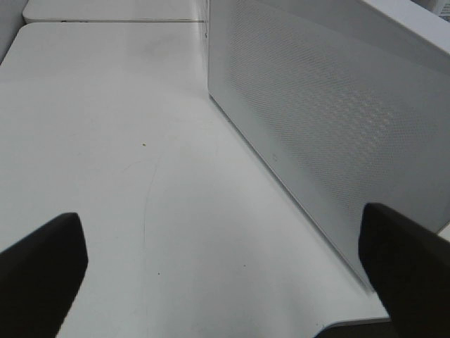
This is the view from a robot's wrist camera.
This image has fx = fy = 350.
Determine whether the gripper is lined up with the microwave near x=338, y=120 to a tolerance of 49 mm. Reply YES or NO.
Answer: NO
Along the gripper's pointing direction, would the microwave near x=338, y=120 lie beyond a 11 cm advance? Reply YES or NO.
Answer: YES
